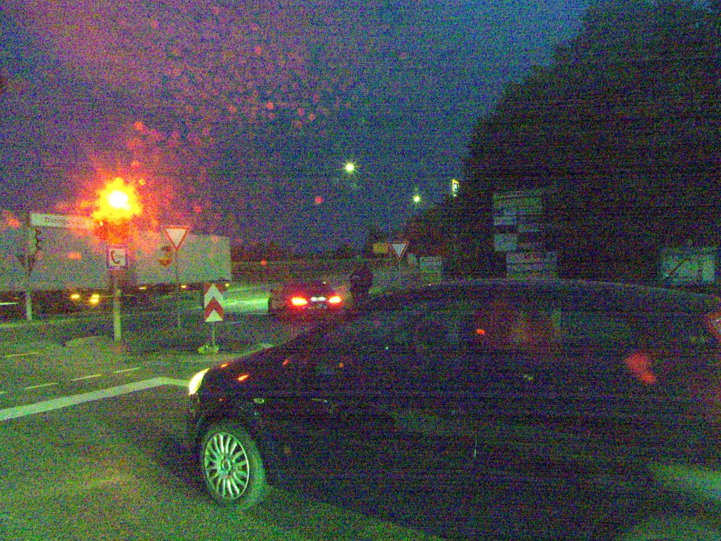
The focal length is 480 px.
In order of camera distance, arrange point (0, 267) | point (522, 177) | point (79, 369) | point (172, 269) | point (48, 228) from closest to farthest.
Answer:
point (79, 369)
point (0, 267)
point (48, 228)
point (522, 177)
point (172, 269)

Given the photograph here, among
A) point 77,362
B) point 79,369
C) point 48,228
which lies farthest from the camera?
point 48,228

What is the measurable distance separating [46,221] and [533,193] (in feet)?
70.7

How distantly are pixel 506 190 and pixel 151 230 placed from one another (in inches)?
754

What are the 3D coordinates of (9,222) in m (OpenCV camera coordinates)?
(-14.80, -1.95, 20.31)

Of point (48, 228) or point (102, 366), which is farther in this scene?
point (48, 228)

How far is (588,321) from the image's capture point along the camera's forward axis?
2.19 meters

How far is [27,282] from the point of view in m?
20.8

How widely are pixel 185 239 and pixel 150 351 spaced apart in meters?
4.85

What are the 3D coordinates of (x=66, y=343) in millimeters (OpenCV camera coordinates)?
(-7011, 1683, 11443)

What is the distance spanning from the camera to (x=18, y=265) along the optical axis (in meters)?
20.6

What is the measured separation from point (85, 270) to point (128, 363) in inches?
666

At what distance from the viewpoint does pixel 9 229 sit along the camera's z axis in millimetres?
20312

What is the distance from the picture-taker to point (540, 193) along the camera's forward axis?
80.4 ft

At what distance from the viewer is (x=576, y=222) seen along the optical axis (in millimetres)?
20820

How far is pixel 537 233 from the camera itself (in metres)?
26.2

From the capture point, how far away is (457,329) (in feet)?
8.85

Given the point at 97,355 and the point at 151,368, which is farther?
the point at 97,355

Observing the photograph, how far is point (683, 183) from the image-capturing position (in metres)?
20.0

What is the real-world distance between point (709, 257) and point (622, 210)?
426 cm

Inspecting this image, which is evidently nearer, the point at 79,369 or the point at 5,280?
the point at 79,369

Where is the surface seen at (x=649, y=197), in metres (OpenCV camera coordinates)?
(12.10, -2.93, 20.24)

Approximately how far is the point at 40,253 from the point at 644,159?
25.1 m
